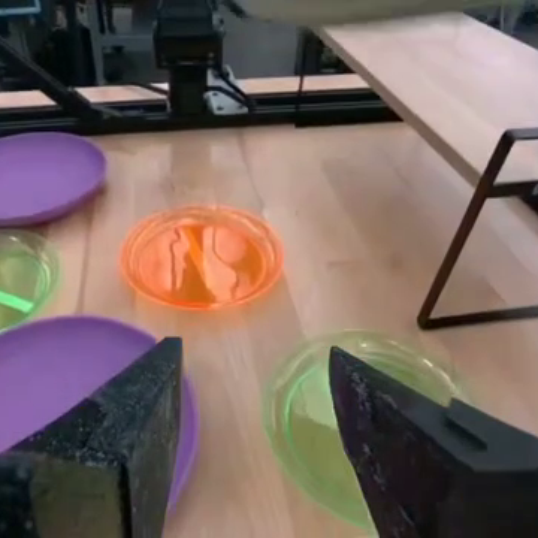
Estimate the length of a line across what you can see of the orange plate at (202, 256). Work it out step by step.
Physical size ≈ 15.4 cm
Edge pixels: (121, 257), (281, 257)
Apparent size = 281 - 121 = 160 px
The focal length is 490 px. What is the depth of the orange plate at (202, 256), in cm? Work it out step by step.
Depth = focal length * physical size / apparent size = 490 * 15.4 / 160 = 47.2 cm
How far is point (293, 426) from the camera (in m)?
0.335
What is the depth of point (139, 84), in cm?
78.2
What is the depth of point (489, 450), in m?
0.059
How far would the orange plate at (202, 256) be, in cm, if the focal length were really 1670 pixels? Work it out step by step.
Depth = focal length * physical size / apparent size = 1670 * 15.4 / 160 = 160.7 cm
